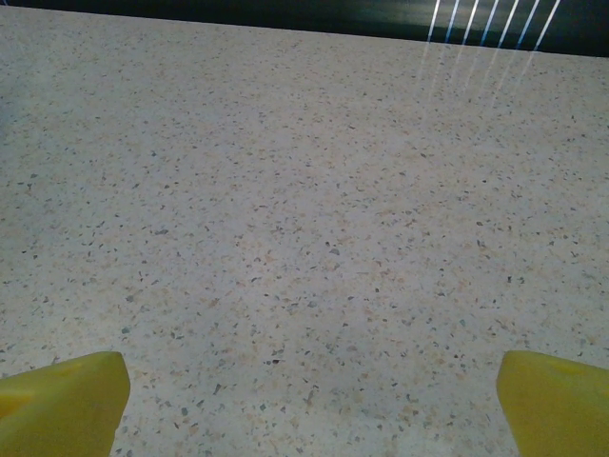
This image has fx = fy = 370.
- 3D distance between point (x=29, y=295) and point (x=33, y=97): 20.3 cm.
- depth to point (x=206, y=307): 18.7 cm.
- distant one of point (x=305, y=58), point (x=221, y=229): Point (x=305, y=58).
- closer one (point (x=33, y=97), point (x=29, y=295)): Point (x=29, y=295).
